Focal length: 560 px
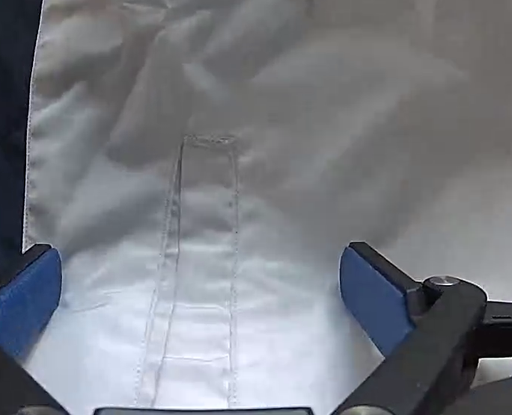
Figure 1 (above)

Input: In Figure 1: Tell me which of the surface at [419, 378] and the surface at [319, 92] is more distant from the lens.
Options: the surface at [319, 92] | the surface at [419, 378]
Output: the surface at [319, 92]
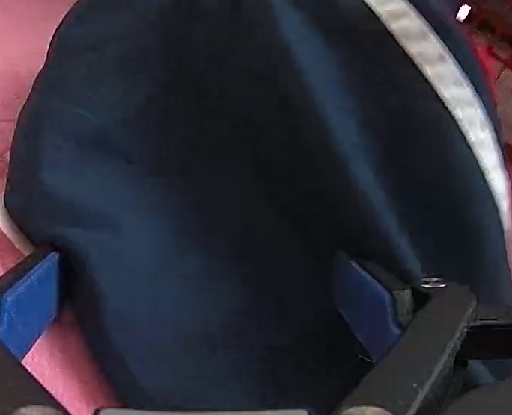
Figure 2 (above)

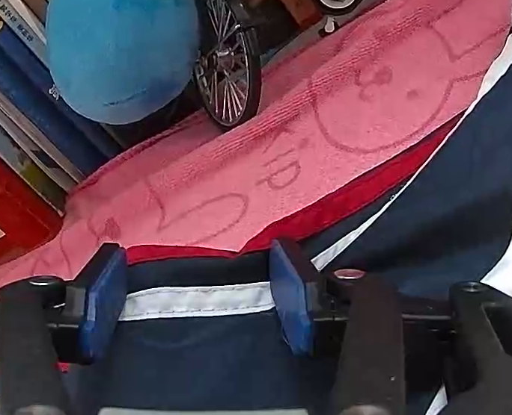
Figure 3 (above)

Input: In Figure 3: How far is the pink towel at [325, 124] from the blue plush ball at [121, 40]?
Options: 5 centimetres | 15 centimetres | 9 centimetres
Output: 9 centimetres
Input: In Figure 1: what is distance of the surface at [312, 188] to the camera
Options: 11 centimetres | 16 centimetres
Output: 16 centimetres
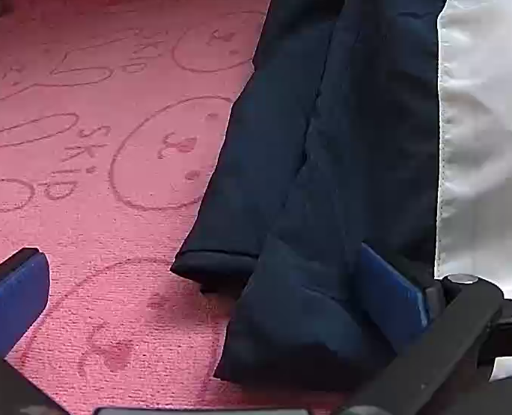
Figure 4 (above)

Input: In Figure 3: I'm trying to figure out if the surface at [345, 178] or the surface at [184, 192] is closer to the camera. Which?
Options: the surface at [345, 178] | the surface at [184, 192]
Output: the surface at [345, 178]
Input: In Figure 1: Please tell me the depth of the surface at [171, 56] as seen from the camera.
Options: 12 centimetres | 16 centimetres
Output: 16 centimetres
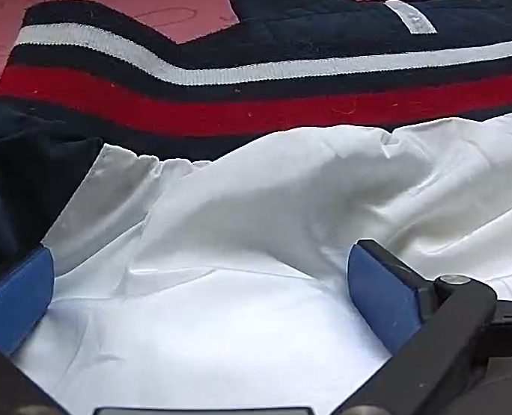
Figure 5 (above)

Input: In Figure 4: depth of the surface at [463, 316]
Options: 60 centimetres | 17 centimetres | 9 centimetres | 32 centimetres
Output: 9 centimetres
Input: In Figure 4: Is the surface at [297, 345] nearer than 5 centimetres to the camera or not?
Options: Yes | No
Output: No
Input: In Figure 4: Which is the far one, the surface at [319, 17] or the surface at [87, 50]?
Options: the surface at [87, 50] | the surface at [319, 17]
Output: the surface at [87, 50]
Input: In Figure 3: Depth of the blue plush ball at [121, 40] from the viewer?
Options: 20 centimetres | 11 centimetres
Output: 20 centimetres
